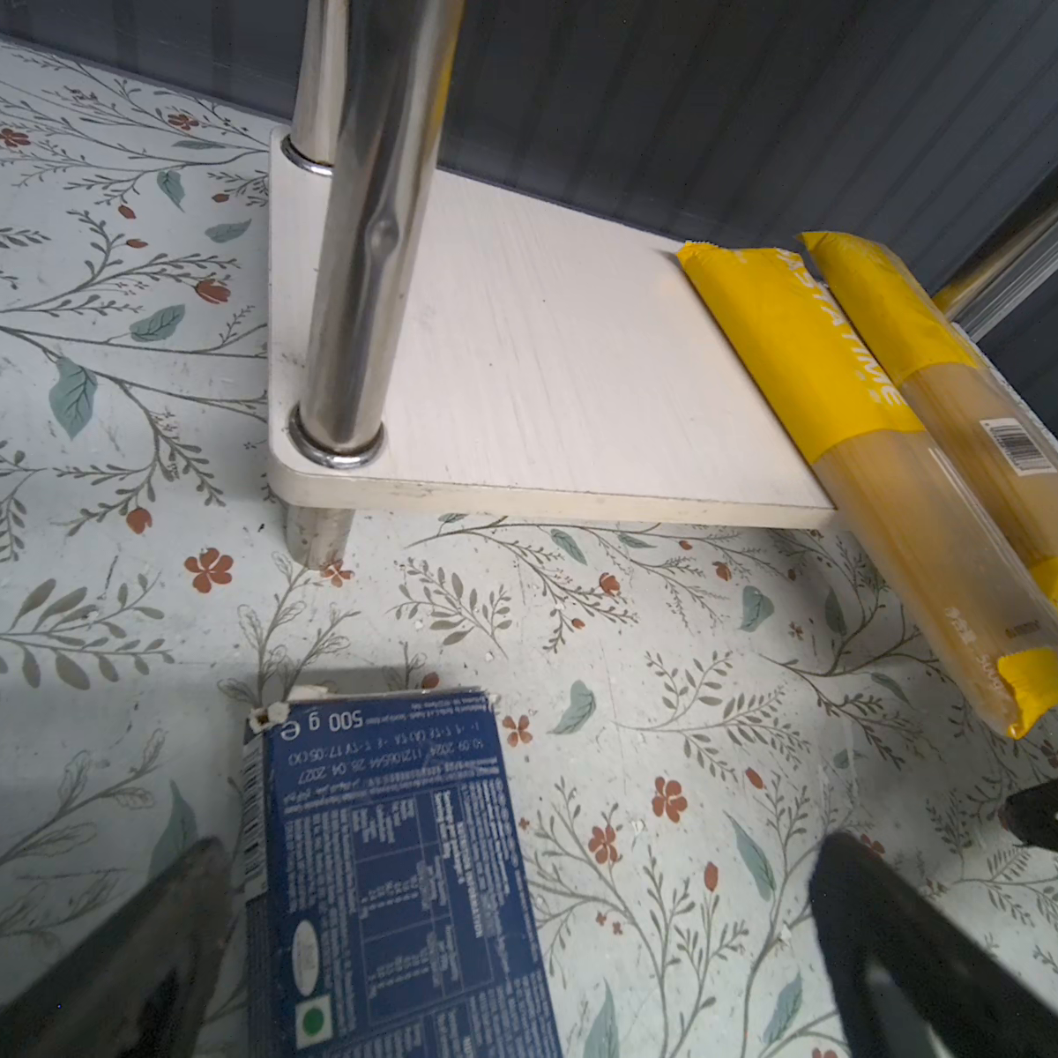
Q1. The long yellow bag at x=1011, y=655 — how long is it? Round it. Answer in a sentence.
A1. The maximum extent of the long yellow bag at x=1011, y=655 is roughly 26 centimeters.

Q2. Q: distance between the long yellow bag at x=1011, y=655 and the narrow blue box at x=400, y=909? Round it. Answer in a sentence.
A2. The vector from the long yellow bag at x=1011, y=655 to the narrow blue box at x=400, y=909 has a length of 23 centimeters.

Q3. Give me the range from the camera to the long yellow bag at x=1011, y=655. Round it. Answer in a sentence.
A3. From the viewpoint of this photo, the long yellow bag at x=1011, y=655 is 23 centimeters away.

